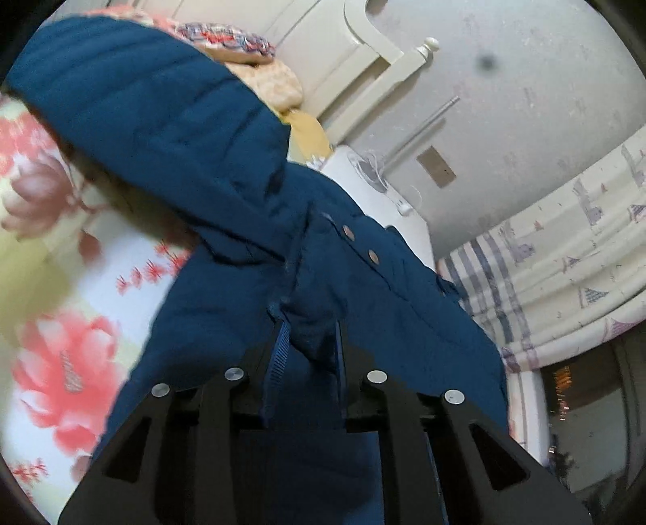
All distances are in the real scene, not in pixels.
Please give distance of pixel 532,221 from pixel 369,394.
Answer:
95.0 cm
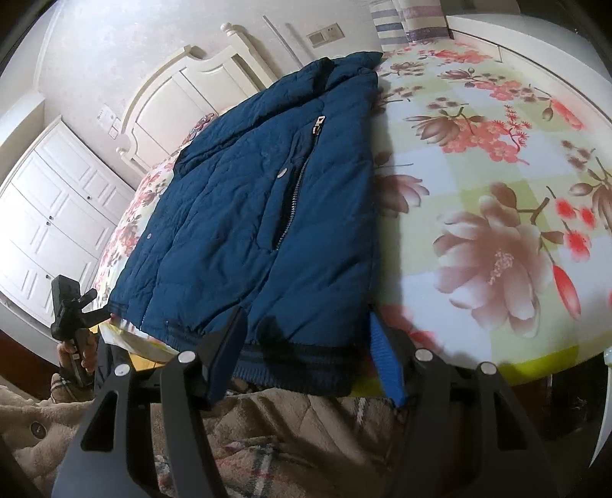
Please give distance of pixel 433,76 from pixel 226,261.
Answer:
35.9 cm
